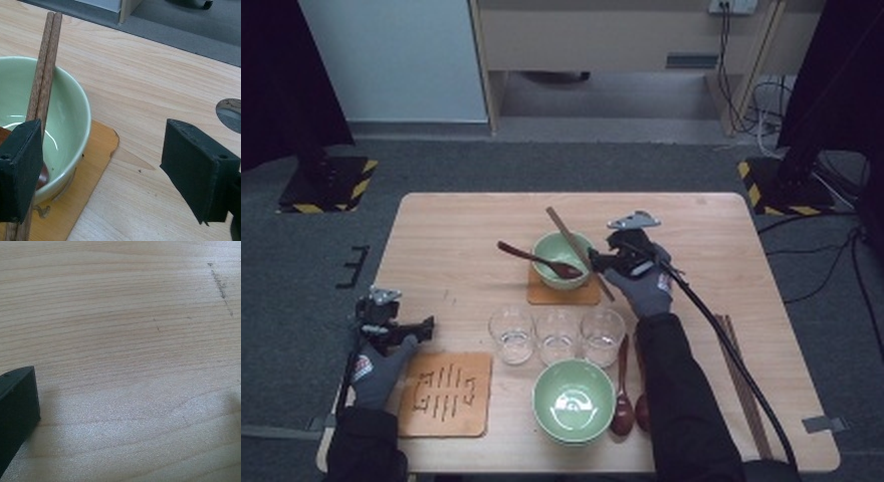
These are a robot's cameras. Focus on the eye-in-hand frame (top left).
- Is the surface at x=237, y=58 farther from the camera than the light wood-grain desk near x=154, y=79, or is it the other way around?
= surface at x=237, y=58
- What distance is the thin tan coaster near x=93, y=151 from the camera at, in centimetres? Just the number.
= 19.8
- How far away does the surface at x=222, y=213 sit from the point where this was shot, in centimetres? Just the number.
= 7.8
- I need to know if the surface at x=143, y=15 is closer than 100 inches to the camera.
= yes
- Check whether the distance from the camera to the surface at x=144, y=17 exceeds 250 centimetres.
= no
